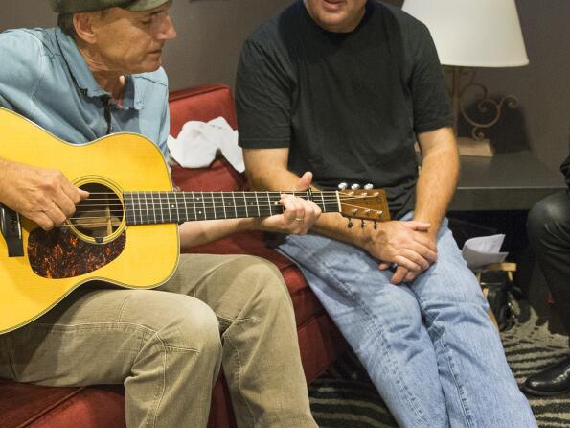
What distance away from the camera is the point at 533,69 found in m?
3.32

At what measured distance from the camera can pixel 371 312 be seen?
186 cm

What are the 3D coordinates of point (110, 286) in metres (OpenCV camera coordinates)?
(-0.35, 0.15, 1.58)

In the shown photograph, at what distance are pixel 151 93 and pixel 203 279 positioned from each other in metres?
0.46

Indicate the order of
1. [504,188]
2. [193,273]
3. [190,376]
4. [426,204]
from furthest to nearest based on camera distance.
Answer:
[504,188]
[426,204]
[193,273]
[190,376]

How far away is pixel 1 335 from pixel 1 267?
12 cm

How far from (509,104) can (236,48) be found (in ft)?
4.09

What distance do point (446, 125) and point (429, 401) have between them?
84cm

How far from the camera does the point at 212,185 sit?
2.39 m

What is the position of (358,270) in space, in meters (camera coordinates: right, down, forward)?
(0.19, 0.14, 1.93)

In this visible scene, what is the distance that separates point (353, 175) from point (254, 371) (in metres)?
0.73

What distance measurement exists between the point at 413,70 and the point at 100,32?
0.92 metres

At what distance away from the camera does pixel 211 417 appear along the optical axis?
1.74m

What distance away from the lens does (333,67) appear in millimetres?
2090

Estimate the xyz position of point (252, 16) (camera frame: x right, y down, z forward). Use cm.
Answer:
(-13, -79, 310)

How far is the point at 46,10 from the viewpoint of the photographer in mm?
2303

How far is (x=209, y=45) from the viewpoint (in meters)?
2.94

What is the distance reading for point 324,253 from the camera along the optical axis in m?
1.98

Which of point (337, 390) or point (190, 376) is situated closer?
point (190, 376)

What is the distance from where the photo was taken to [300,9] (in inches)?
84.3

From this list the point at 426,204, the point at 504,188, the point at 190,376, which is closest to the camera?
the point at 190,376

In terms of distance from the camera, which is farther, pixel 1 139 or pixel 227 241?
pixel 227 241

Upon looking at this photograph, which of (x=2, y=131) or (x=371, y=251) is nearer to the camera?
(x=2, y=131)
